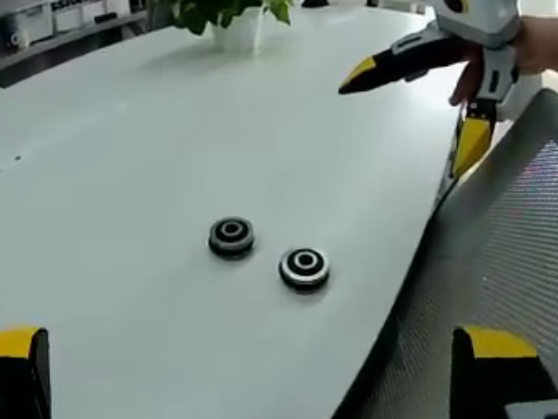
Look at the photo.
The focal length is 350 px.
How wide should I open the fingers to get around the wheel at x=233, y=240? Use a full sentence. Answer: Width-wise, the wheel at x=233, y=240 comes in at 4.3 centimeters.
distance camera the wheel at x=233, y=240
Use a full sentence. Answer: The estimated depth of the wheel at x=233, y=240 from the camera is 31.9 centimeters.
